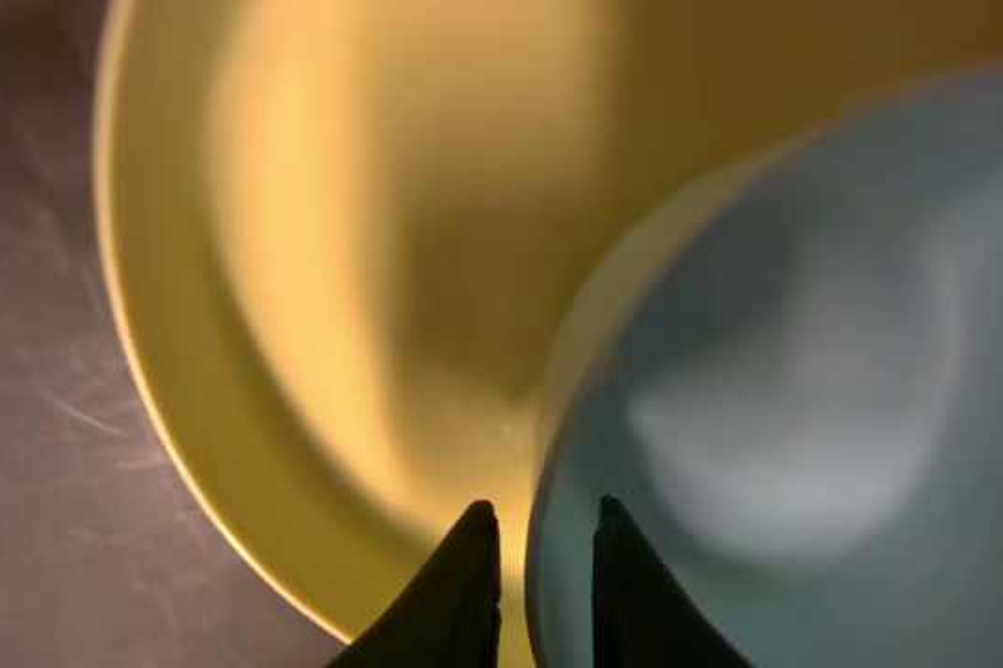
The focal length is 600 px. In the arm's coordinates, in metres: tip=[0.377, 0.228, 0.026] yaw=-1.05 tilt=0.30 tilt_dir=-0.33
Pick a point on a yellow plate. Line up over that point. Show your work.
Yellow plate: pixel (303, 279)
Where the gripper would land: (503, 466)
Offset right in the image ≈ -0.036 m
Offset up in the image ≈ 0.040 m
Image right, in the arm's axes = (cos(yaw), sin(yaw)) = (cos(-1.05), sin(-1.05)) = (0.498, -0.867)
Image up, in the arm's axes = (-sin(yaw), cos(yaw)) = (0.867, 0.498)
Move = offset right * image right + offset up * image up = -0.036 * (0.498, -0.867) + 0.040 * (0.867, 0.498) = (0.017, 0.051) m
New position = tip + move = (0.377, 0.228) + (0.017, 0.051) = (0.394, 0.279) m
Length of the move = sqrt(0.017^2 + 0.051^2) = 0.054 m
Already lined up (within 0.02 m)? 0.054 >= 0.02, so no
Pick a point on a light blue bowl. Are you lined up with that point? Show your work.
Light blue bowl: pixel (842, 409)
Where the gripper would land: (503, 466)
Offset right in the image ≈ 0.074 m
Offset up in the image ≈ 0.010 m
Image right, in the arm's axes = (cos(yaw), sin(yaw)) = (cos(-1.05), sin(-1.05)) = (0.498, -0.867)
Image up, in the arm's axes = (-sin(yaw), cos(yaw)) = (0.867, 0.498)
Move = offset right * image right + offset up * image up = 0.074 * (0.498, -0.867) + 0.010 * (0.867, 0.498) = (0.046, -0.059) m
New position = tip + move = (0.377, 0.228) + (0.046, -0.059) = (0.423, 0.169) m
Length of the move = sqrt(0.046^2 + (-0.059)^2) = 0.075 m
Lined up (within 0.02 m)? 0.075 >= 0.02, so no
